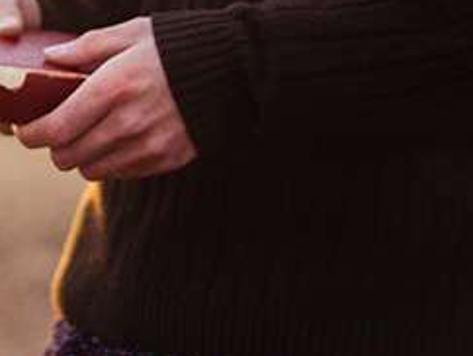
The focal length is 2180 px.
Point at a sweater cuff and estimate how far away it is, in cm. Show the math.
Position in the image: (208, 73)
Endpoints: (188, 10), (227, 141)
Apparent size = √((227 − 188)² + (141 − 10)²) = 137 px
Physical size ≈ 8.7 cm
Depth = focal length × physical size ÷ apparent size = 2180 × 8.7 ÷ 137 = 138.4 cm
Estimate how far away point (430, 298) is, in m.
1.450
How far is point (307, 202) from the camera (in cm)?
146.9
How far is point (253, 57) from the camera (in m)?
1.385
